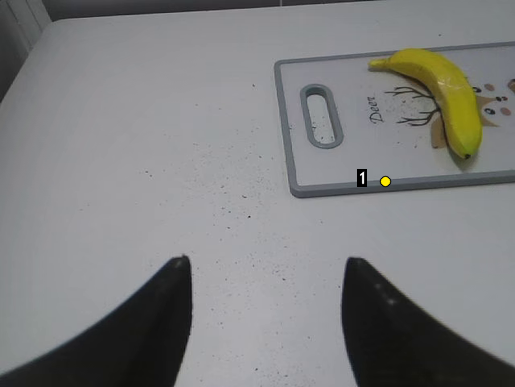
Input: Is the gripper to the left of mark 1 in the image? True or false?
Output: true
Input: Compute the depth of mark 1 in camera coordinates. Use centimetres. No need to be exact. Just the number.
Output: 41
